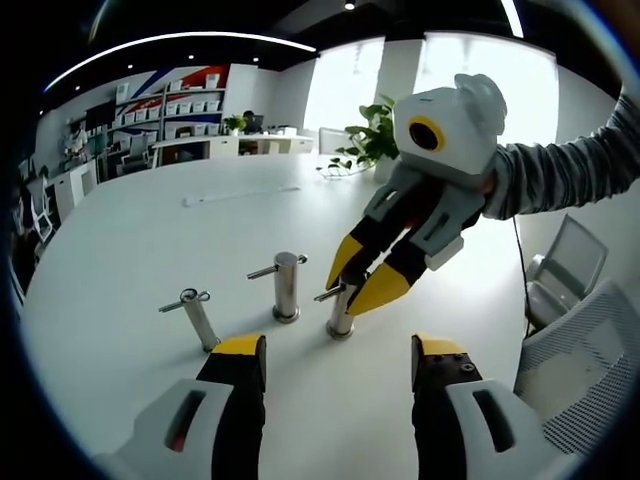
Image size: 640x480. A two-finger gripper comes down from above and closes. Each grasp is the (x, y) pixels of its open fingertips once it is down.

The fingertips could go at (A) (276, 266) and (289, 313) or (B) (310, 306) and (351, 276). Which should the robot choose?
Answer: A

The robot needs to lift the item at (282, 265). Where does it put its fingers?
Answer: [[260, 279], [304, 302]]

